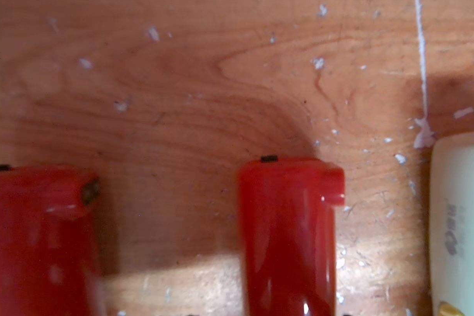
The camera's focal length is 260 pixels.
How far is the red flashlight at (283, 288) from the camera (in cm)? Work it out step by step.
True span ≈ 3.2 cm
Edge pixels: (244, 289), (335, 287)
Apparent span = √((335 − 244)² + (289 − 287)²) = 91 px
Depth = focal length × true span / apparent span = 260 × 3.2 / 91 = 9.1 cm
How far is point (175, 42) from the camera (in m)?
0.097
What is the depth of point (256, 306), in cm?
8.9
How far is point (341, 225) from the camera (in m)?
0.122
